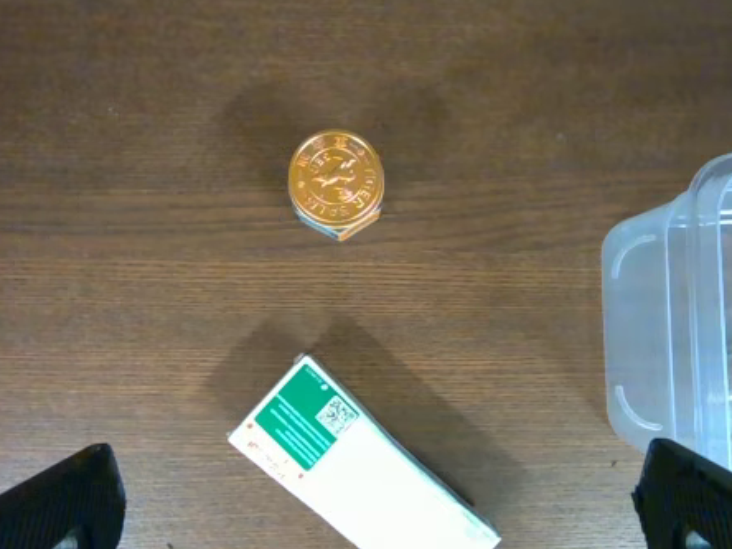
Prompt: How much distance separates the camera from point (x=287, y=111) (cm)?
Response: 27.4 cm

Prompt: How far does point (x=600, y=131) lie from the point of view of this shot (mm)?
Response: 274 mm

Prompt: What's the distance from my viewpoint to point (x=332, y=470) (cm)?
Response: 23.2 cm

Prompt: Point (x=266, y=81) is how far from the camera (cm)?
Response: 27.5 cm

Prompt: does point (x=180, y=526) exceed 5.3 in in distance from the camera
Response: yes

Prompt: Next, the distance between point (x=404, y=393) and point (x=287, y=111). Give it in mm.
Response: 154 mm

